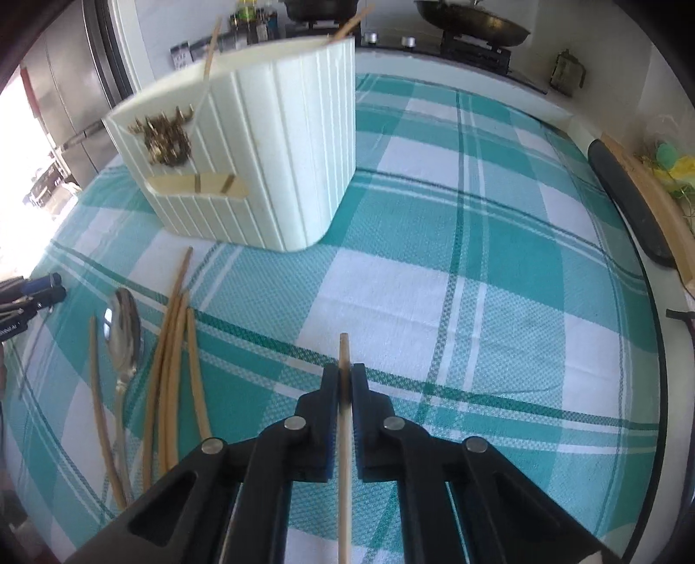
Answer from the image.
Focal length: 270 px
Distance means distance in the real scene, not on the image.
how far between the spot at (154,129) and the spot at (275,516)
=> 0.171 meters
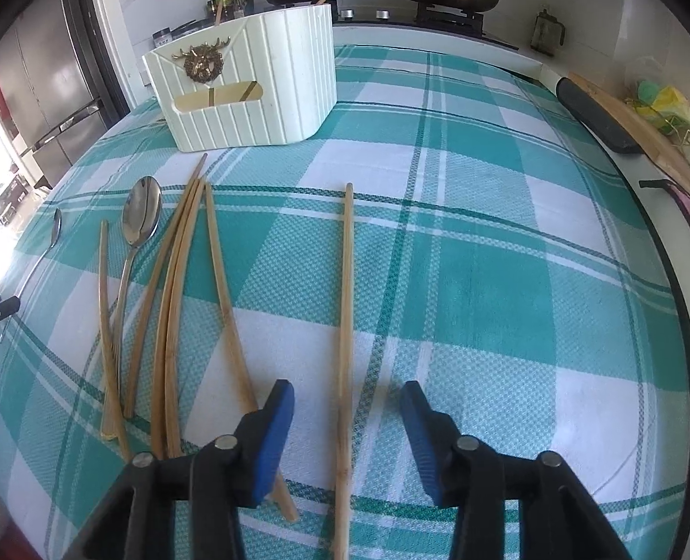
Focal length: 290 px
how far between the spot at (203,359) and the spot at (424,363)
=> 0.110 meters
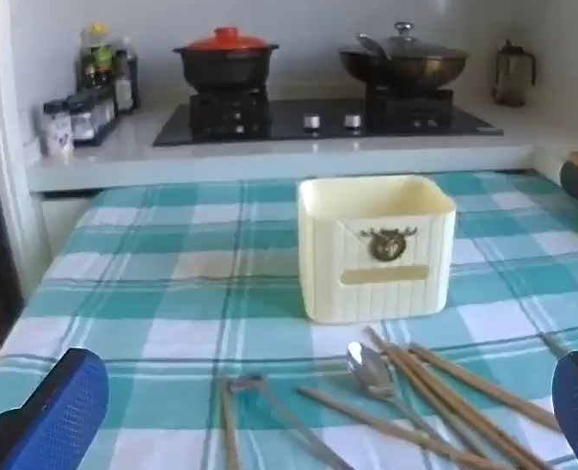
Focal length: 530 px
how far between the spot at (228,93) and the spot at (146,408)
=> 0.870 meters
